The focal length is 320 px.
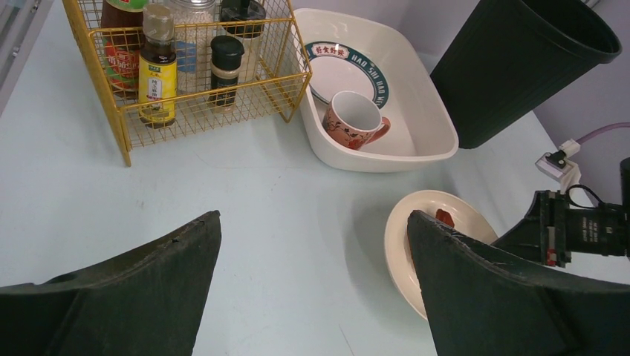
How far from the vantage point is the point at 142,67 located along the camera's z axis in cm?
35.4

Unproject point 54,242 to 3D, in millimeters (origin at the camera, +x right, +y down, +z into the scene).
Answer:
(-289, 71, 348)

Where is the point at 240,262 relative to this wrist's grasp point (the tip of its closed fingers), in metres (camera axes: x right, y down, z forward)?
(-0.096, 0.088, 0.254)

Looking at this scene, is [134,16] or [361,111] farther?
[361,111]

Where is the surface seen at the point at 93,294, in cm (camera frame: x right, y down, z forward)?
(-4.6, 2.4, 6.5)

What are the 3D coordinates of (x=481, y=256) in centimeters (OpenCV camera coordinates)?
(4.6, 2.2, 9.0)

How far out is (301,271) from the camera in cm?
42.4

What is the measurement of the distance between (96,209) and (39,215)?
2.11 inches

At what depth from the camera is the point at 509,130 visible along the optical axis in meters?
0.782

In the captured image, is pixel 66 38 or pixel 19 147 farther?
pixel 66 38

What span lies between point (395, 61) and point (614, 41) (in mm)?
363

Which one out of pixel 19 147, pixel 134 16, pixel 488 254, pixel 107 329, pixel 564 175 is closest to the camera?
pixel 107 329

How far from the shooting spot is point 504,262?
0.085 m

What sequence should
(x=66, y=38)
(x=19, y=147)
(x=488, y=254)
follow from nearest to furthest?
1. (x=488, y=254)
2. (x=19, y=147)
3. (x=66, y=38)

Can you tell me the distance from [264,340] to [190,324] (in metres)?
0.287

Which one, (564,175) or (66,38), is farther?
(66,38)

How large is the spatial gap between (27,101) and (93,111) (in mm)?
74

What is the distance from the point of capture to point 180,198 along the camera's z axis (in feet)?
1.382

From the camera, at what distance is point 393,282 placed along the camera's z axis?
1.507 feet

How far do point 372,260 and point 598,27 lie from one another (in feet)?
1.866

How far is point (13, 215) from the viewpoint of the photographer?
0.348m

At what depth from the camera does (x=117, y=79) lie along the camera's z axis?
1.322 feet

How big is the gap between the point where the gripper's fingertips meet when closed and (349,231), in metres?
0.341

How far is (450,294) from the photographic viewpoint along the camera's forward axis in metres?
0.101

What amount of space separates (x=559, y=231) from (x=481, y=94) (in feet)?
0.910

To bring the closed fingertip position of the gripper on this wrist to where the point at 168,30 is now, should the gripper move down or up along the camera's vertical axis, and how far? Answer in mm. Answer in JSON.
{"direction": "up", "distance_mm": 173}

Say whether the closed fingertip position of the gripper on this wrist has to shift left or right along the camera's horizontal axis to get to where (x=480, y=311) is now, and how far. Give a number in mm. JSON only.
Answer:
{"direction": "right", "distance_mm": 44}
